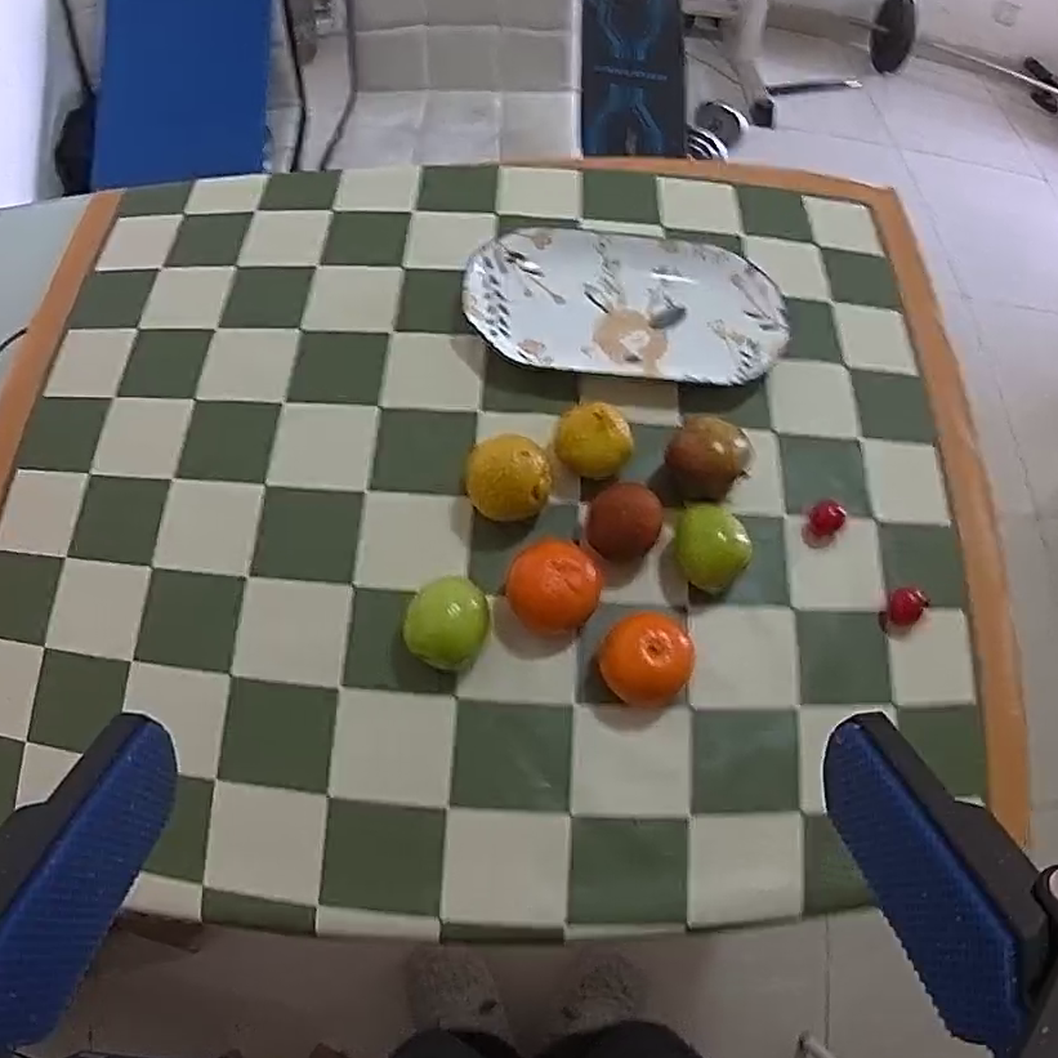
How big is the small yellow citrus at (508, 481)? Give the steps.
Actual size ≈ 6.1 cm
Endpoints: (508, 434), (508, 521)
Size in the image = 521 − 434 = 87 px
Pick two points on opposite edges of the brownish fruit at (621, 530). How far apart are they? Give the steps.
Actual size ≈ 5.4 cm
Endpoints: (617, 559), (630, 482)
Size in the image = √((630 − 617)² + (559 − 482)²) = 78 px
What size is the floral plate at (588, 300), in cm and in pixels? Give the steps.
Actual size ≈ 28.4 cm
Endpoints: (464, 288), (787, 322)
Size in the image = √((787 − 464)² + (322 − 288)²) = 325 px
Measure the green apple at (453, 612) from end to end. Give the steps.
Actual size ≈ 6.0 cm
Endpoints: (422, 660), (472, 584)
Size in the image = √((472 − 422)² + (660 − 584)²) = 91 px
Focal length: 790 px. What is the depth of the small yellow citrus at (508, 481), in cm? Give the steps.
Distance = focal length × actual size / size in the image = 790 × 6.1 / 87 = 55.4 cm
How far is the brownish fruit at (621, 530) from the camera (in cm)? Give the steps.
Distance = focal length × actual size / size in the image = 790 × 5.4 / 78 = 54.7 cm
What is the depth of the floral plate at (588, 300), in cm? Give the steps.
Distance = focal length × actual size / size in the image = 790 × 28.4 / 325 = 69.0 cm
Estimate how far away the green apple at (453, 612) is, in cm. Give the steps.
Distance = focal length × actual size / size in the image = 790 × 6.0 / 91 = 52.1 cm
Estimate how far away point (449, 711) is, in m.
0.521
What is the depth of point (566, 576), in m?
0.516
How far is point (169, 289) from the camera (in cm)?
69.4
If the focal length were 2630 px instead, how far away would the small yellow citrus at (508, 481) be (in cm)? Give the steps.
Distance = focal length × actual size / size in the image = 2630 × 6.1 / 87 = 184.4 cm
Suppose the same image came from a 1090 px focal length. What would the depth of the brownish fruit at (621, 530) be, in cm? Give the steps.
Distance = focal length × actual size / size in the image = 1090 × 5.4 / 78 = 75.5 cm
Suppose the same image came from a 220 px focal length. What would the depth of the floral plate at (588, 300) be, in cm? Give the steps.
Distance = focal length × actual size / size in the image = 220 × 28.4 / 325 = 19.2 cm
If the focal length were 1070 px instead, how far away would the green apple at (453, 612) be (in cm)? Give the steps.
Distance = focal length × actual size / size in the image = 1070 × 6.0 / 91 = 70.5 cm
